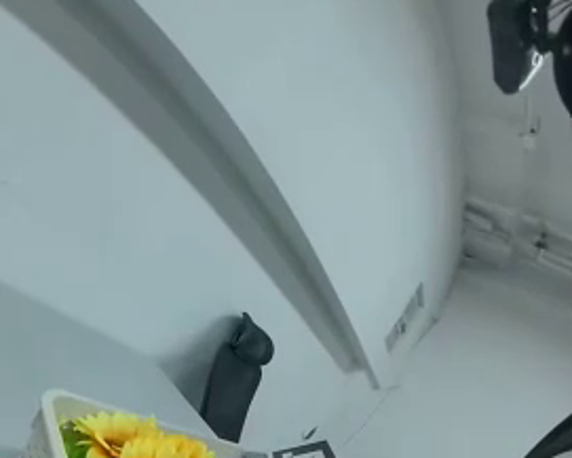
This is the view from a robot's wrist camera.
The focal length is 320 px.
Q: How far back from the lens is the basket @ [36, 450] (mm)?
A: The depth is 123 mm.
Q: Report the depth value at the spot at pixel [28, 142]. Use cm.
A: Roughly 61.1 cm.
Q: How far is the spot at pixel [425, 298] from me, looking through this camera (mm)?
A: The depth is 2731 mm.
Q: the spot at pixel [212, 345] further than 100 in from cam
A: Nope
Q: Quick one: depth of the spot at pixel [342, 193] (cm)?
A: Roughly 136.2 cm.
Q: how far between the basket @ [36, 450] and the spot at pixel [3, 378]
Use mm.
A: About 308 mm apart.
